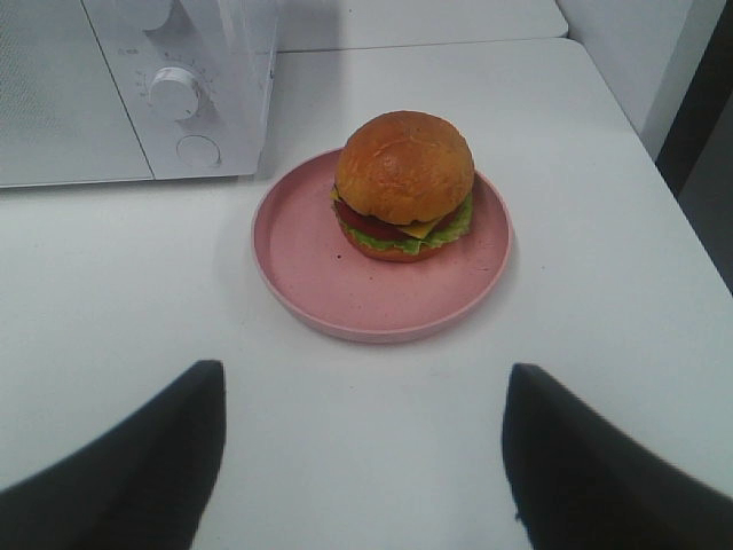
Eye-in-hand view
the move, not forward, that aims the claw at the white microwave at <173, 80> in cm? Say it as you would aloud. Left by thirteen centimetres and up by four centimetres
The burger at <403, 185> — left of the gripper or not? Write 1 for yes and 0 for no. 0
Is the pink plate at <322, 276> within a radius of 20 centimetres around the gripper fingertips? Write 1 for yes and 0 for no. 0
What is the depth gap between the gripper fingertips and the burger at <403, 185>, along the approach direction only in cm? Say it as you would aloud. Twenty-eight centimetres
I need the approach-axis distance from the fingertips to the white microwave at <173, 80>. Report lengths in cm. Say it as you would aloud. Thirty-three centimetres
